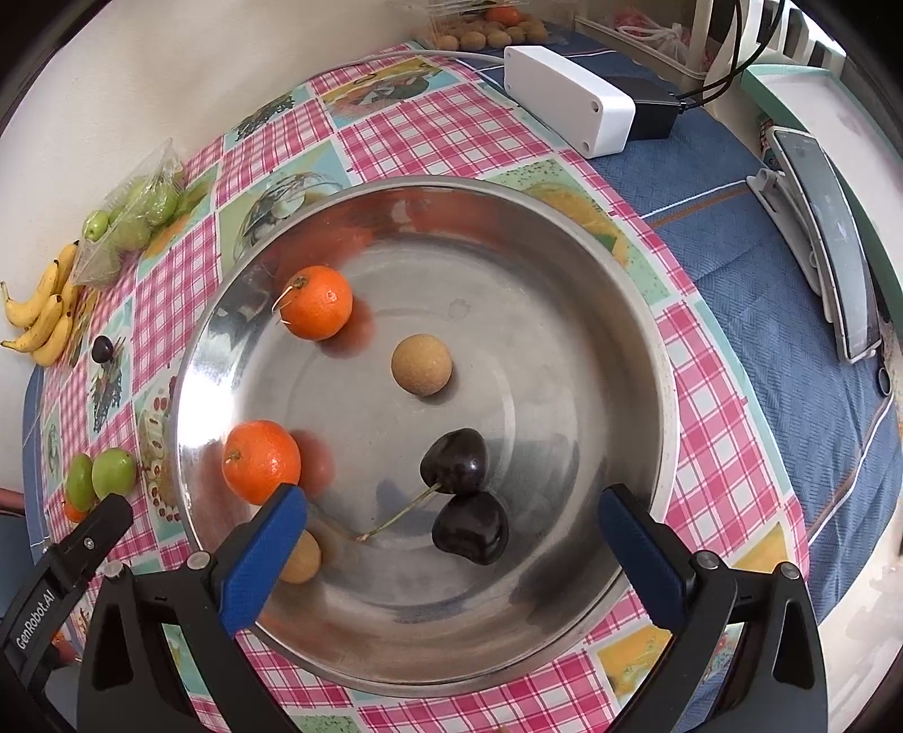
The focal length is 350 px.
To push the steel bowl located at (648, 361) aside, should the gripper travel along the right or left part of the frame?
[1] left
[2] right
[2]
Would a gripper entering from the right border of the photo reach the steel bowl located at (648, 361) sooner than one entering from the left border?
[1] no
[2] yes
[2]
